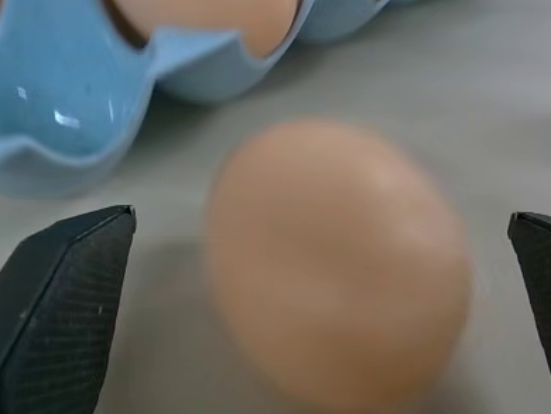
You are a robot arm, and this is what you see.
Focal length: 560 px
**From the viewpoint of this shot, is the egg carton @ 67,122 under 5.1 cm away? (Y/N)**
N

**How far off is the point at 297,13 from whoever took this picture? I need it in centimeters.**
13.2 cm

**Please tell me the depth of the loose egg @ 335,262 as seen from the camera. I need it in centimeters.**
8.0 cm

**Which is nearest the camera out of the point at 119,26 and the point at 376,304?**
the point at 376,304

